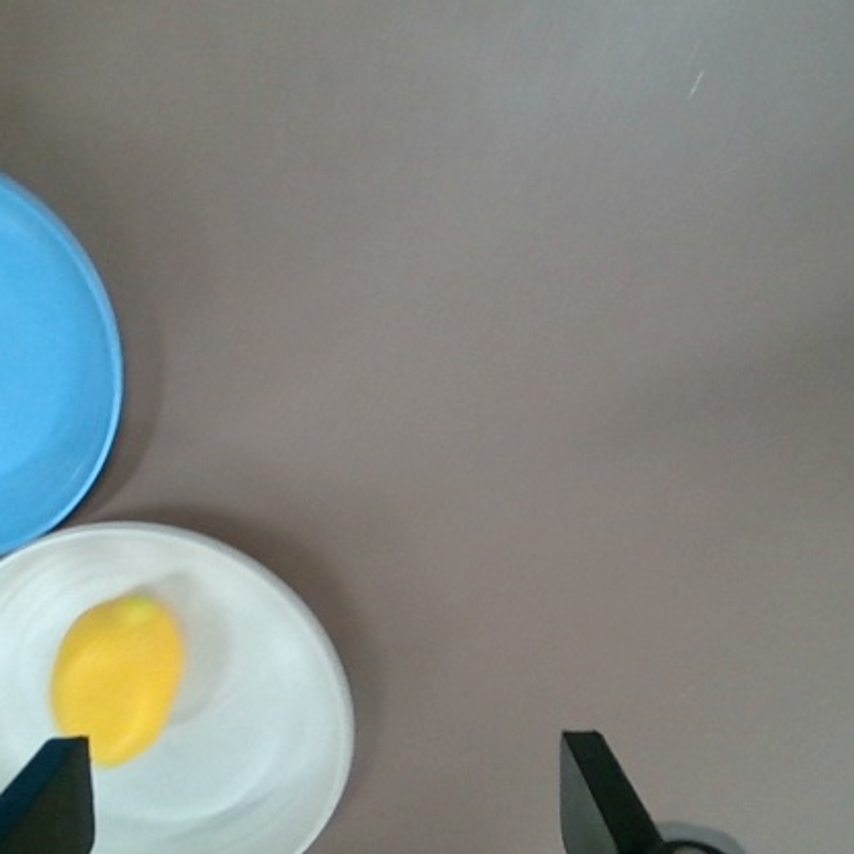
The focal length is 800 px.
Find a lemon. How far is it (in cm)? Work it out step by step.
Pixel: (118, 680)
Endpoints: (56, 662), (175, 696)
Apparent size = √((175 − 56)² + (696 − 662)²) = 124 px
Actual size ≈ 5.9 cm
Distance = focal length × actual size ÷ apparent size = 800 × 5.9 ÷ 124 = 38.1 cm
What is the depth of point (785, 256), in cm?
38.2
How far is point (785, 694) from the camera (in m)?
0.427
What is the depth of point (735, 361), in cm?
39.4
